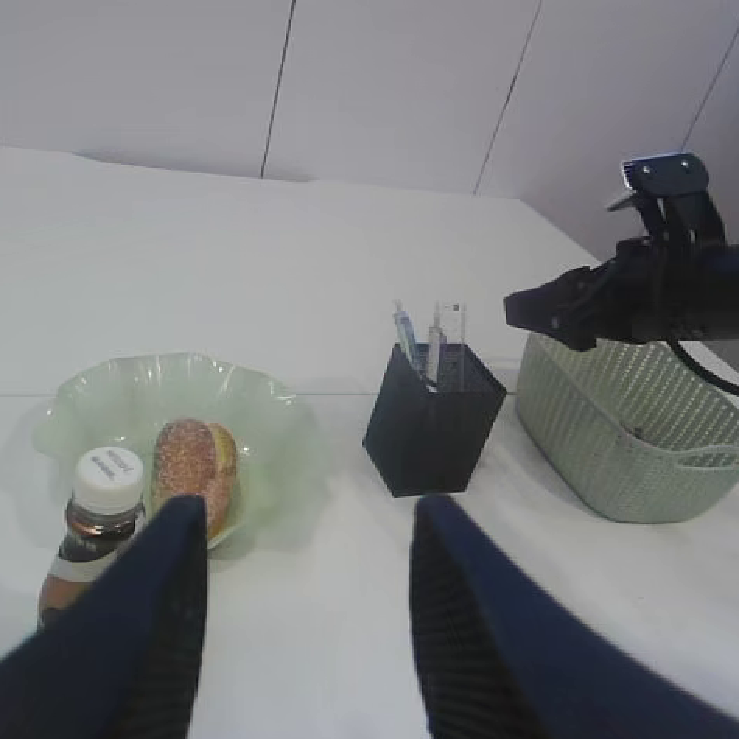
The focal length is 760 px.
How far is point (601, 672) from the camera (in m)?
0.07
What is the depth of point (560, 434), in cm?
70.0
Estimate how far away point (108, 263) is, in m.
0.89
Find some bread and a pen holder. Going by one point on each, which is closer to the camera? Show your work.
Bread: at (193, 451), depth ≈ 53.9 cm
Pen holder: at (425, 436), depth ≈ 61.0 cm
Depths: 53.9 < 61.0
Answer: bread
